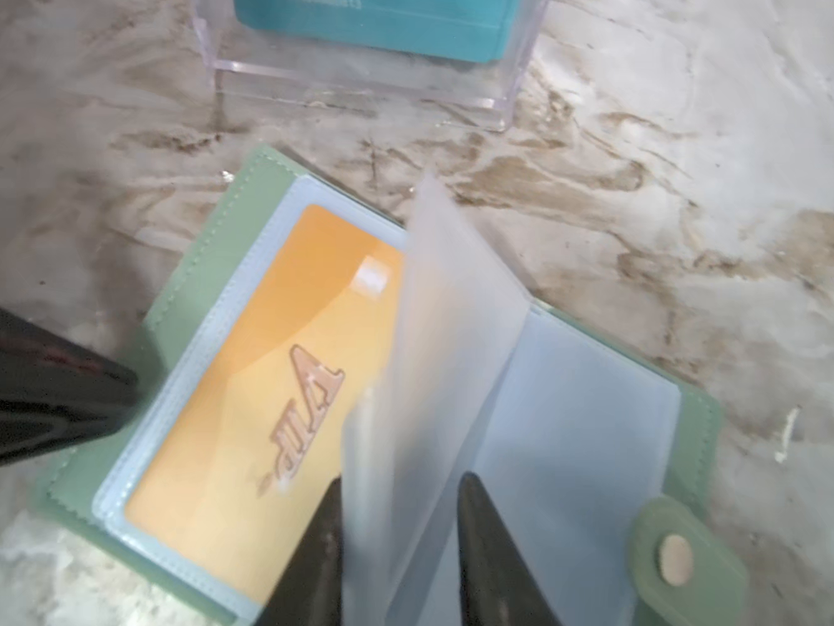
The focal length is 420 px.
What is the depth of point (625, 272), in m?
0.14
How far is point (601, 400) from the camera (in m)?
0.12
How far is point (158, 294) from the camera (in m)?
0.12
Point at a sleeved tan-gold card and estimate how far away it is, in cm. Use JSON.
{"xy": [226, 495], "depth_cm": 10.0}
